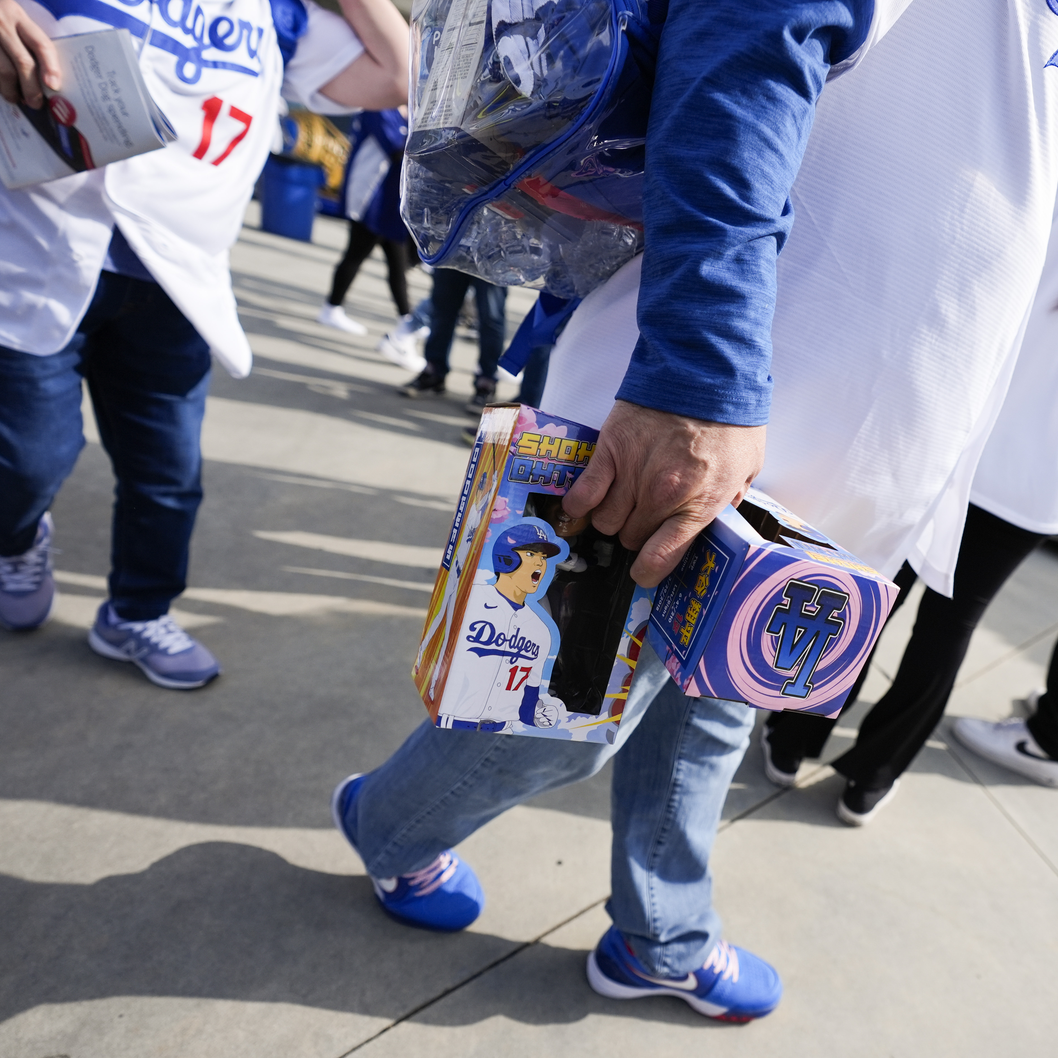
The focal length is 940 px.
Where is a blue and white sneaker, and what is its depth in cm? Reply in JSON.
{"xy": [698, 989], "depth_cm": 111.8}
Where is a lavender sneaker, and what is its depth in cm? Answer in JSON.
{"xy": [154, 649], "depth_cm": 142.3}
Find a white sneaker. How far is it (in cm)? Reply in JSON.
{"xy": [1011, 749], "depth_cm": 185.6}
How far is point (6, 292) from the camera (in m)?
1.118
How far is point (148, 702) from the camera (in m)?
1.399
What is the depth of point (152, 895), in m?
1.107
